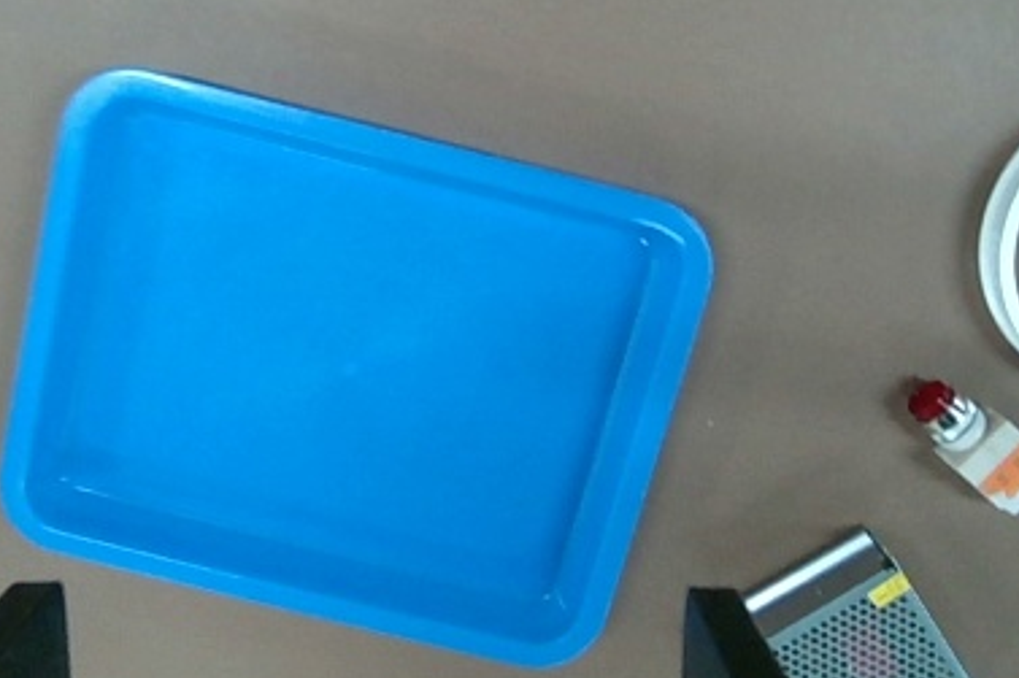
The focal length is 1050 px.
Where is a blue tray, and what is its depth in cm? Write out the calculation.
Location: (352, 371)
Edge pixels: (35, 294), (657, 448)
Apparent size = √((657 − 35)² + (448 − 294)²) = 641 px
Actual size ≈ 33.3 cm
Depth = focal length × actual size / apparent size = 1050 × 33.3 / 641 = 54.5 cm
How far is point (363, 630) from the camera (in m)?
0.601
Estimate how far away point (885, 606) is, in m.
0.552
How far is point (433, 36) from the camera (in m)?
0.539
